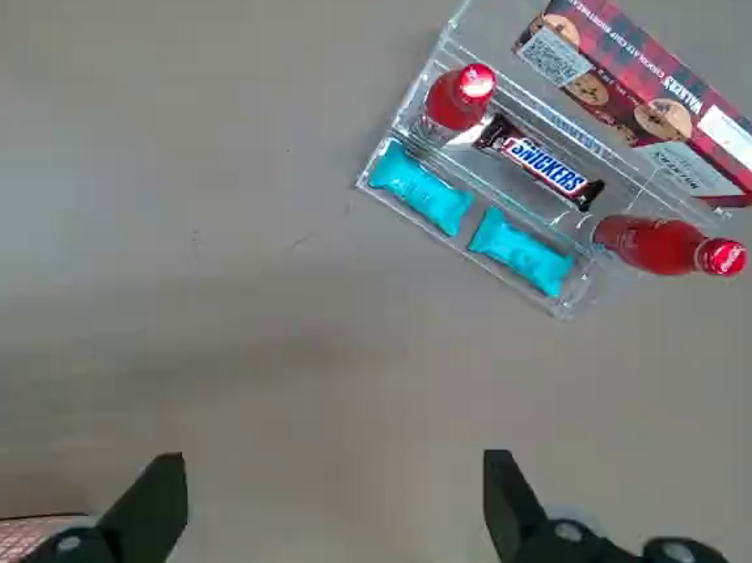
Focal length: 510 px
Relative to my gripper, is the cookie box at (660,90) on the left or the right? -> Right
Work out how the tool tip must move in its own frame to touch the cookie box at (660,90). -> Right: 9.1 inches / up: 6.6 inches / forward: 9.8 inches
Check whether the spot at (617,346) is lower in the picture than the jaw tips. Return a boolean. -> False
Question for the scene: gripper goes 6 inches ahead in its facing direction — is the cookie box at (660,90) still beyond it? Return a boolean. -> True
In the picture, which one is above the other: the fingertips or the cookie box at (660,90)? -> The cookie box at (660,90)
